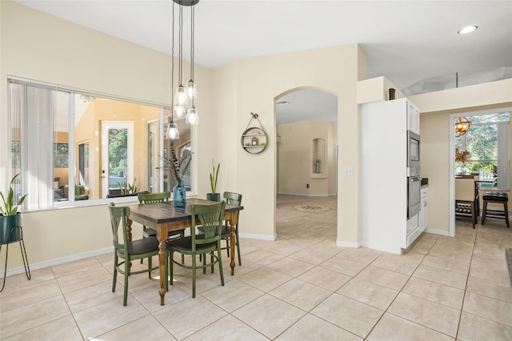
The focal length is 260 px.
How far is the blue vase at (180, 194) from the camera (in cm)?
294.7
